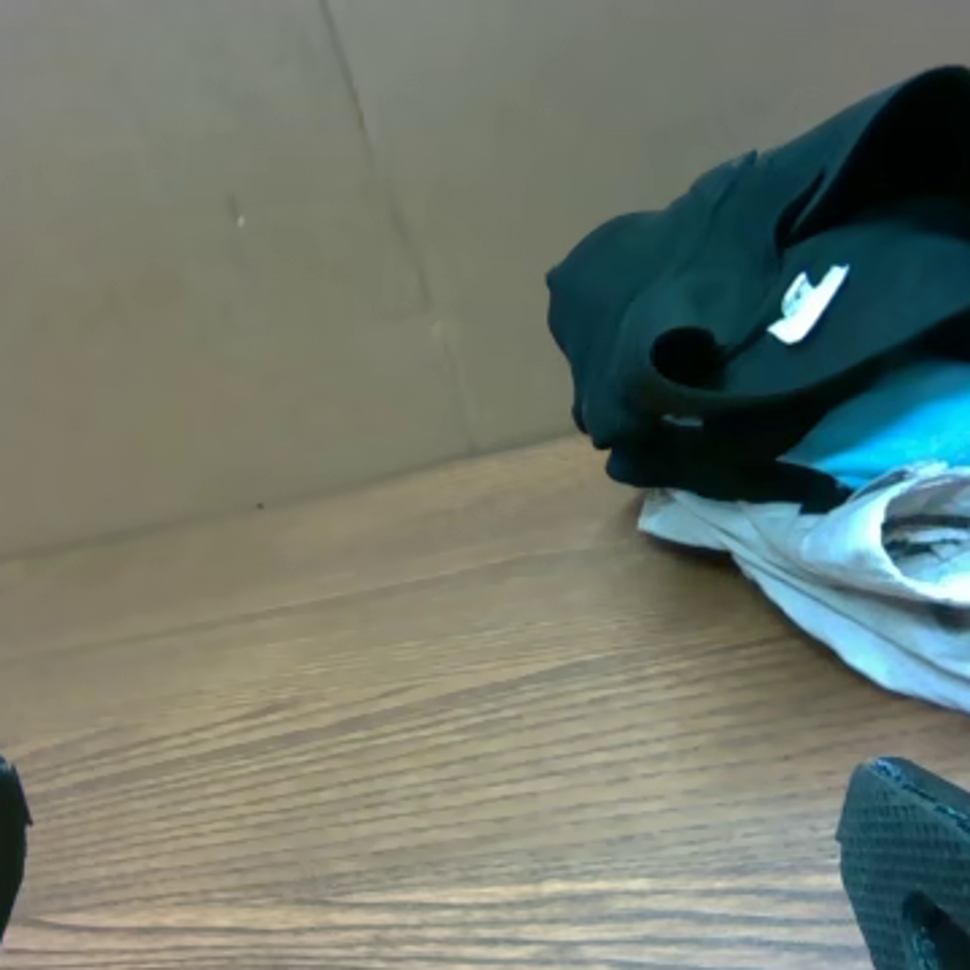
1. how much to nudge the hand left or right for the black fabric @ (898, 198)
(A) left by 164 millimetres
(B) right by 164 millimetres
(B)
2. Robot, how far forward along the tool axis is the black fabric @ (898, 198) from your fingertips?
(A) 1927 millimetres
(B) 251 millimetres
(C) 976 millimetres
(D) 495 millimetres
(B)
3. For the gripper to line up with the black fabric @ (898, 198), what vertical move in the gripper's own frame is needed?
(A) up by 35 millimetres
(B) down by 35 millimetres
(A)
